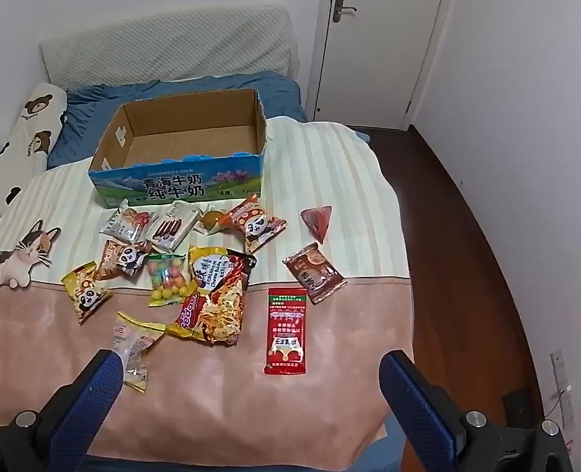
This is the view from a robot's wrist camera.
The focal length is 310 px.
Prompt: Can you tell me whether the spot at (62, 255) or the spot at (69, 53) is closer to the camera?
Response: The spot at (62, 255) is closer to the camera.

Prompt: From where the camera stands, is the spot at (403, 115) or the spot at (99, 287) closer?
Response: The closer one is the spot at (99, 287).

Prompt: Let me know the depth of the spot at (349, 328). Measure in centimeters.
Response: Roughly 51.3 centimeters.

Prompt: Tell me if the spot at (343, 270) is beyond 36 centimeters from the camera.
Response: Yep.

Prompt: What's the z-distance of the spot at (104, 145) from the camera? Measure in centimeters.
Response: Looks like 62.7 centimeters.

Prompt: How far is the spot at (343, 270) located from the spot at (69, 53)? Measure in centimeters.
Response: Straight line: 213.9 centimeters.

